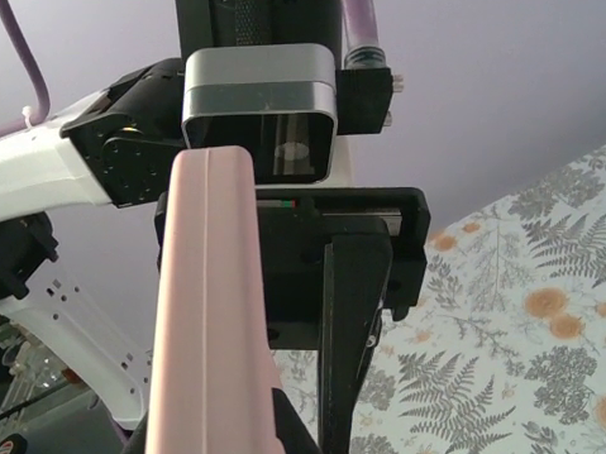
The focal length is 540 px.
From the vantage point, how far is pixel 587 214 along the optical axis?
27.05 inches

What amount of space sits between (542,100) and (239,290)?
2.686 ft

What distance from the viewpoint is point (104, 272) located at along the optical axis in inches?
33.00

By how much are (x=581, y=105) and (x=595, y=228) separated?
0.725 ft

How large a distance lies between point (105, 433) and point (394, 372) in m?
0.46

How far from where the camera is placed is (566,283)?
62.4 cm

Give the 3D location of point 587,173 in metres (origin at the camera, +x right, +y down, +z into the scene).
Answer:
(0.350, -0.066, 0.741)

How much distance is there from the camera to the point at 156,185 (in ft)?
0.94

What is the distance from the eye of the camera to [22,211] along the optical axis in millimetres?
363

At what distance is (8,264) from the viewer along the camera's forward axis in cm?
42.8

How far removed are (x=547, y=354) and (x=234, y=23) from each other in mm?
479

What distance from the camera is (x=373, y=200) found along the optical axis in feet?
0.68

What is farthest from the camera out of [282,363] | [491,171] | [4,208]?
[491,171]

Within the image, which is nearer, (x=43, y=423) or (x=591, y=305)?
(x=591, y=305)

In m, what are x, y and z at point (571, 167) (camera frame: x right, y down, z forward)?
(0.344, -0.077, 0.769)

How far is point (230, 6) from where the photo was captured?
22.0 centimetres

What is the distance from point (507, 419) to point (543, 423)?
0.03m

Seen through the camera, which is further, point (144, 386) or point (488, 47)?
point (488, 47)

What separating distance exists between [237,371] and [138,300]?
86.4cm

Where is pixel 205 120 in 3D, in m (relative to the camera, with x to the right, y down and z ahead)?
(-0.028, -0.031, 0.154)

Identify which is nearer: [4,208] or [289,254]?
[289,254]

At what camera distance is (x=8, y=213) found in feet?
1.21

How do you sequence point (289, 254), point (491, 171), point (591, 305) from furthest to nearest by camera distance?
1. point (491, 171)
2. point (591, 305)
3. point (289, 254)
